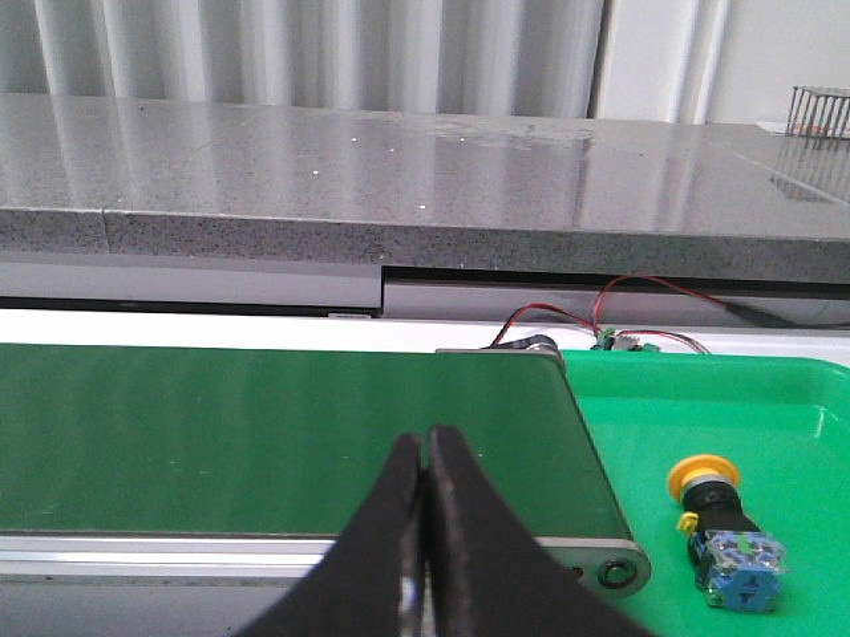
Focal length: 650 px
Q1. How far to go forward till I'm level with the green tray near column 774, row 414? Spell it out.
A1. Thirty-one centimetres.

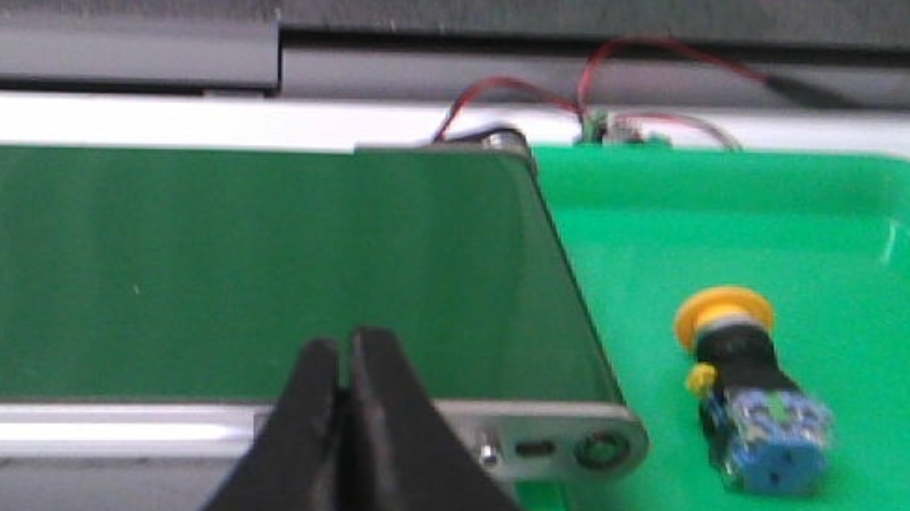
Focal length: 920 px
Q2. How far to go forward till I'm level with the green tray near column 836, row 234? Spell it out.
A2. Thirty-three centimetres.

